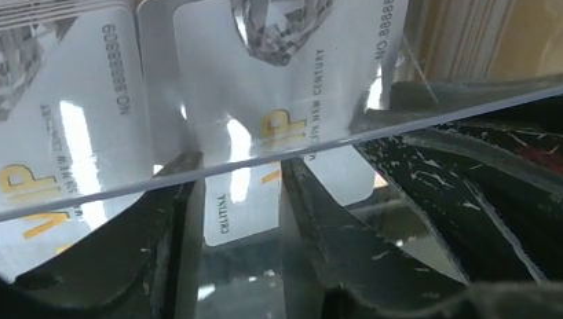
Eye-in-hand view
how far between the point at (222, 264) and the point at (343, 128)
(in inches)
3.6 in
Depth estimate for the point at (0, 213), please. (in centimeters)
13.2 cm
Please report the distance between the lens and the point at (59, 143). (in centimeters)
12.8 cm
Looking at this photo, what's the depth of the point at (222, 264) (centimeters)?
22.3 cm
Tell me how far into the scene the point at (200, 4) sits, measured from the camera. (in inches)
4.5 in
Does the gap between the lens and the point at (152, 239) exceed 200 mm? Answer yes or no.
No
